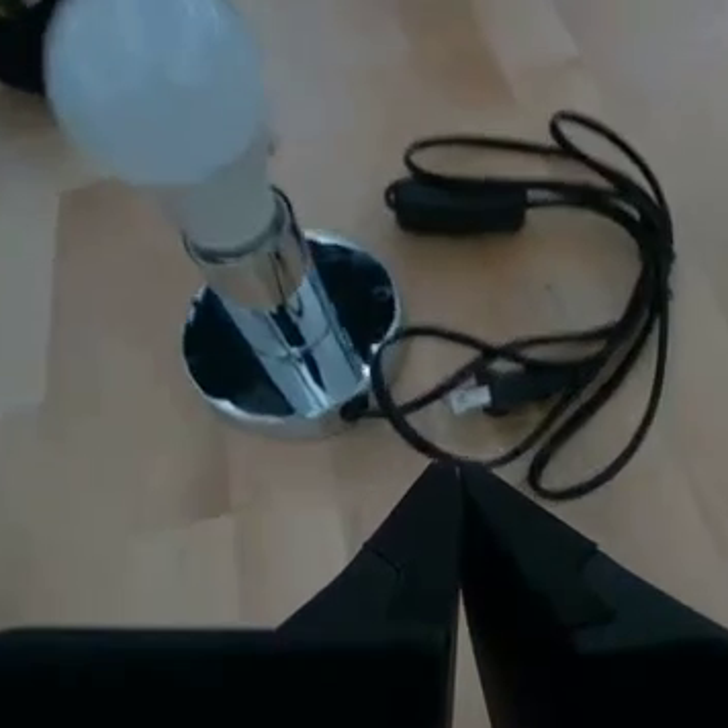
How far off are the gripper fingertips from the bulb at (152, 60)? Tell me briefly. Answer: The gap from the gripper tips to the bulb at (152, 60) is around 13.4 cm.
